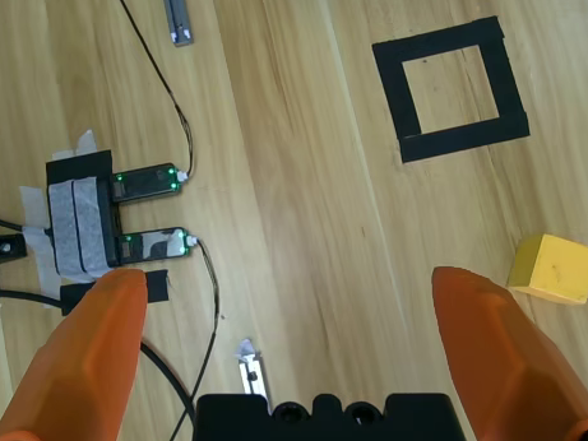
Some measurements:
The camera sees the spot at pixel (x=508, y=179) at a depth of 40.0 centimeters.
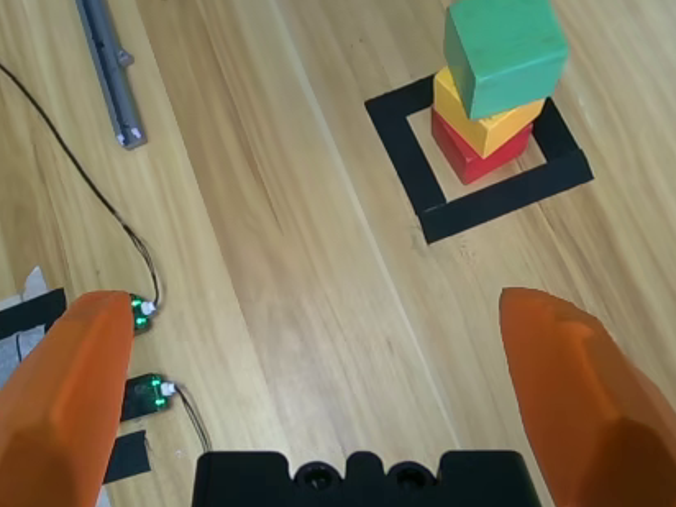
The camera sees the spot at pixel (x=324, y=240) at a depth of 39.6 centimeters.
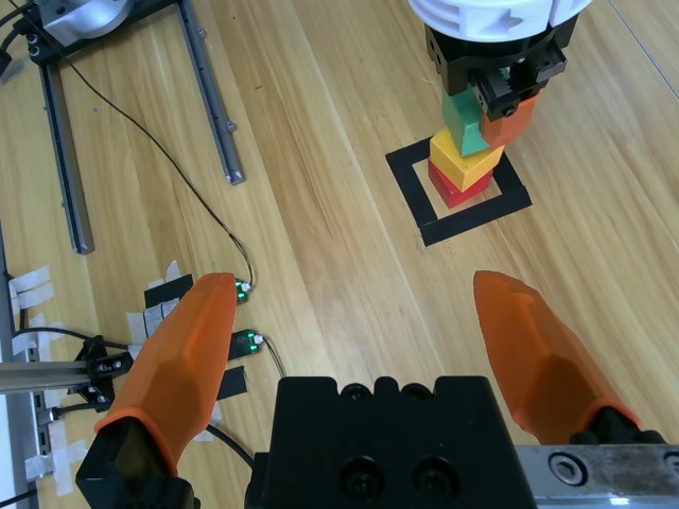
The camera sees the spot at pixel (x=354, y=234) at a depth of 40.1 centimeters.
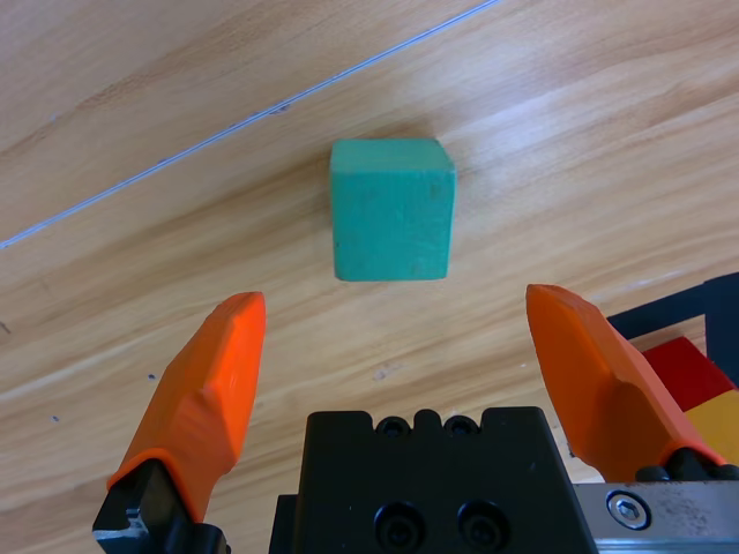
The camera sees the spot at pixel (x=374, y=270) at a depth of 15.8 centimeters.
